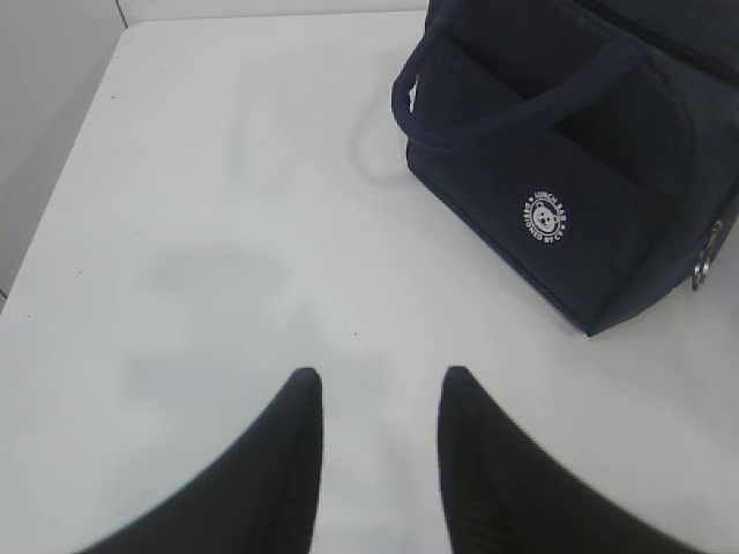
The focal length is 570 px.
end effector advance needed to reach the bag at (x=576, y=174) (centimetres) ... 23.0
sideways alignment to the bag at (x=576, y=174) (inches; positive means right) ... 4.6
